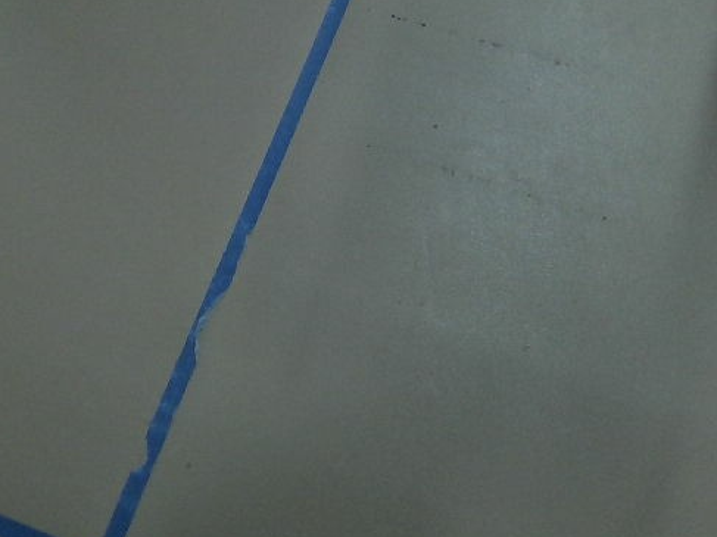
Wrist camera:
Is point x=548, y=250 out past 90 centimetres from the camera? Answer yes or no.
No

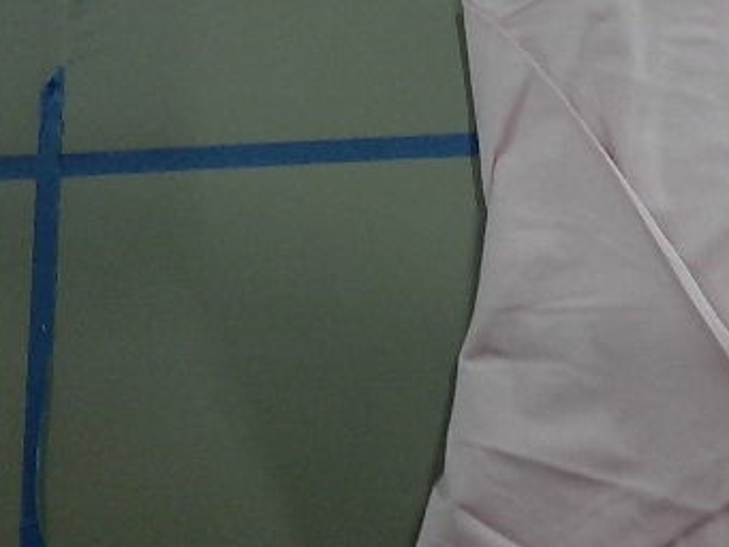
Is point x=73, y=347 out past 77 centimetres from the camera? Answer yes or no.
No

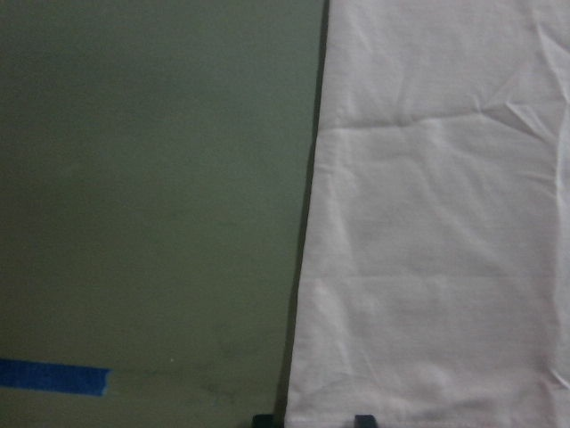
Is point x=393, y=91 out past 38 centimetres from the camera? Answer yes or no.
No

